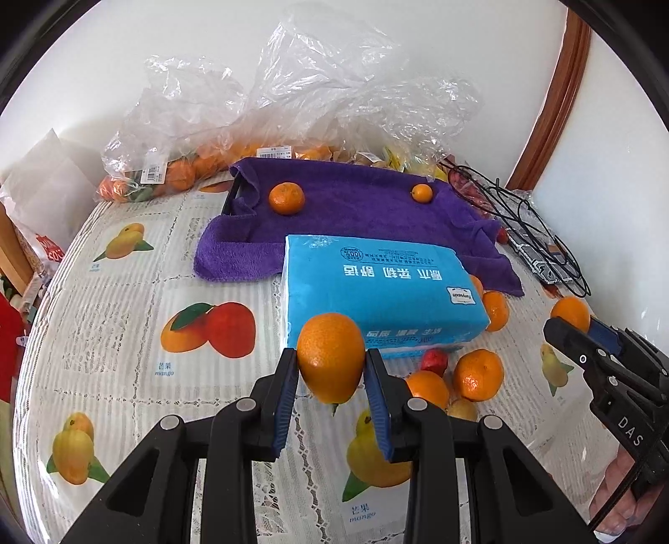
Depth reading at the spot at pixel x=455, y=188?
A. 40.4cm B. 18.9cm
A.
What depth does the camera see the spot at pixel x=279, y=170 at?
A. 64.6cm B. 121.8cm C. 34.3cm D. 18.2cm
C.
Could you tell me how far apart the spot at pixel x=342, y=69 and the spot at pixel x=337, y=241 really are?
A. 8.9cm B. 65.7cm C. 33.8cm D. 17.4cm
D.
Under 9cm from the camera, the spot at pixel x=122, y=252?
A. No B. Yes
A.
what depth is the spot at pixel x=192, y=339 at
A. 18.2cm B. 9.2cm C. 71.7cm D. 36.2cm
A.
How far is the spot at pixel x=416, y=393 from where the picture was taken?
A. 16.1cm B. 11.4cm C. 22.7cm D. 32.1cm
A.
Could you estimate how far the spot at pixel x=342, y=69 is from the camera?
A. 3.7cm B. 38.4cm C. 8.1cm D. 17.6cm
D.
